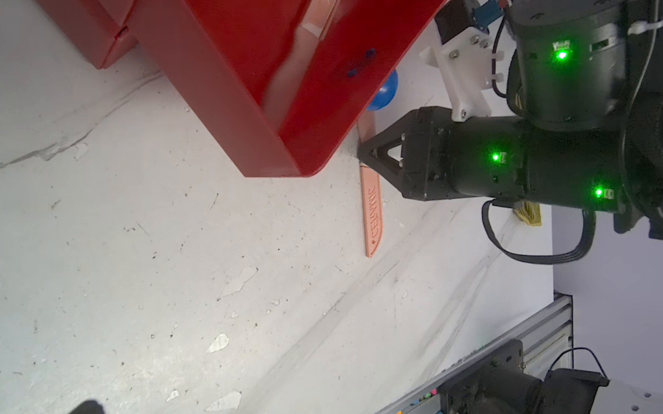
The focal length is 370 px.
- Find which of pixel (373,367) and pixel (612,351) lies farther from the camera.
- pixel (612,351)
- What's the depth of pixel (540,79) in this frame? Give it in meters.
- approx. 0.216 m
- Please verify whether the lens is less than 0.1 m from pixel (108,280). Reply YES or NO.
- NO
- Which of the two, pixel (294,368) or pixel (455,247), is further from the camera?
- pixel (455,247)
